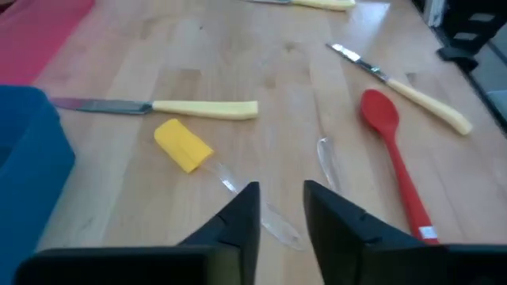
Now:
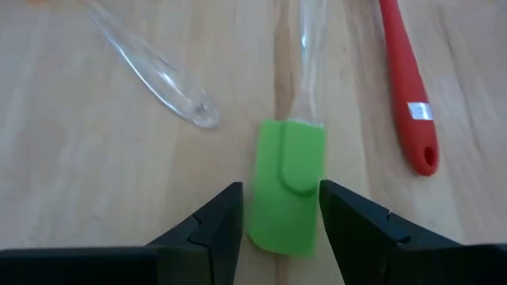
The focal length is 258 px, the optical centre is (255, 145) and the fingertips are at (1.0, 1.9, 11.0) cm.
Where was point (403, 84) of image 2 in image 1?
[414, 212]
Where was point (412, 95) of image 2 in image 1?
[421, 221]
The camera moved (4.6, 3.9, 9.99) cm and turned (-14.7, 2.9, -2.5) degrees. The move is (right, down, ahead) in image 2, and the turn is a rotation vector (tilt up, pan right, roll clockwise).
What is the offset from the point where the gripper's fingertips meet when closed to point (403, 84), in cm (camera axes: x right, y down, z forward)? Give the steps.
Match in image 1: (414, 212)
Lens distortion: small
Without the rotation = (414, 212) rotated by (14.7, -2.9, 2.5) degrees = (390, 150)
Disparity in y = 150 - 84 = 66 px
Pixels from centre = 150 - 145 = 5 px
Depth = (focal length × move down - pixels from centre × move ahead) / disparity = (258 × 3.9 - 5 × 9.99) / 66 = (1006.2 - 49.95) / 66 = 956.25 / 66 = 14.5 cm
Right of the camera = (x - centre x) × depth / focal length = (403 - 255) × 14.5 / 258 = 8.3 cm
Down from the camera = (y - centre y) × depth / focal length = (84 - 145) × 14.5 / 258 = -3.4 cm
From the fingertips = (right, down, depth) - fingertips = (8.3, -3.4, 14.5) - (1.0, 1.9, 11.0) = (7.3, -5.3, 3.5) cm
Is that point where the fingertips would close? no
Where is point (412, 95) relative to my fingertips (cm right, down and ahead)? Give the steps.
Match in image 1: (421, 221)
Lens distortion: small
Without the rotation = (421, 221) rotated by (14.7, -2.9, 2.5) degrees = (395, 158)
Disparity in y = 158 - 95 = 63 px
Pixels from centre = 158 - 145 = 13 px
Depth = (focal length × move down - pixels from centre × move ahead) / disparity = (258 × 3.9 - 13 × 9.99) / 63 = (1006.2 - 129.87) / 63 = 876.33 / 63 = 13.9 cm
Right of the camera = (x - centre x) × depth / focal length = (412 - 255) × 13.9 / 258 = 8.5 cm
Down from the camera = (y - centre y) × depth / focal length = (95 - 145) × 13.9 / 258 = -2.7 cm
From the fingertips = (right, down, depth) - fingertips = (8.5, -2.7, 13.9) - (1.0, 1.9, 11.0) = (7.5, -4.6, 2.9) cm
Is that point where the fingertips would close? no
